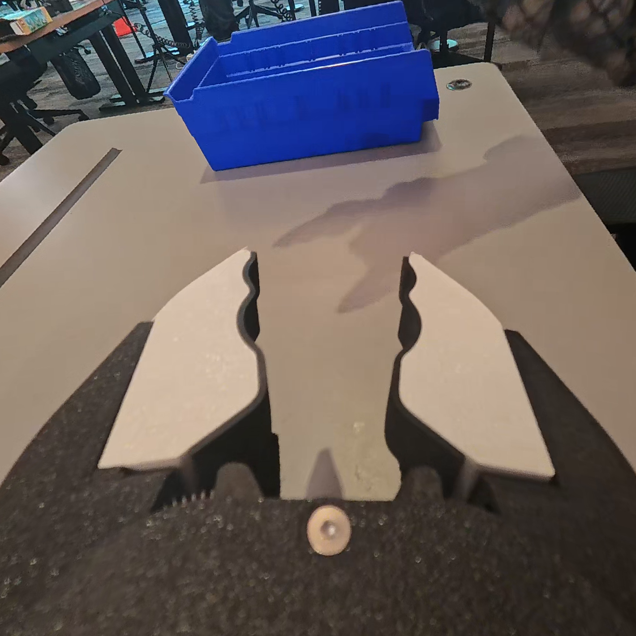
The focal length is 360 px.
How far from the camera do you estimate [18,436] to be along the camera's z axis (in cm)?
27.5

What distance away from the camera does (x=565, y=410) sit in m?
0.071

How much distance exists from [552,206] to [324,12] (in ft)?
5.159

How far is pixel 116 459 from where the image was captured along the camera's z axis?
65mm

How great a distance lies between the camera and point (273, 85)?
14.00 inches

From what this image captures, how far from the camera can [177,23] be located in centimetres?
324.8

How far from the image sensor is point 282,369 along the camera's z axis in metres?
0.264

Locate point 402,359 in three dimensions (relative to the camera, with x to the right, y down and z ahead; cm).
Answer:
(2.0, 0.9, 8.2)

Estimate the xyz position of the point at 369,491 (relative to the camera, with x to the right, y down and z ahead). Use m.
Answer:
(0.030, 0.093, 0.208)

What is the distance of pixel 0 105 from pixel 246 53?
221.9 cm

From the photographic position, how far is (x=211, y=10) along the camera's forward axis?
3.414m

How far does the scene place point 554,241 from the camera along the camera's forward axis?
0.283 meters

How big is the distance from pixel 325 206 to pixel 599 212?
0.278 meters

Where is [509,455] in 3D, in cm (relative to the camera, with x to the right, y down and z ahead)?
(3.4, 2.4, 6.4)

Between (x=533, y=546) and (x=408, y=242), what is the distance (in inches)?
11.33

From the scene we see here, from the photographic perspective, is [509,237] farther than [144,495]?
Yes

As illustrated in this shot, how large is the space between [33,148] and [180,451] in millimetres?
2764

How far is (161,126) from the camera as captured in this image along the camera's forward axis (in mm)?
584

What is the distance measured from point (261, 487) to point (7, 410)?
0.214 meters

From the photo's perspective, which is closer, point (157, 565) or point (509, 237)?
point (157, 565)
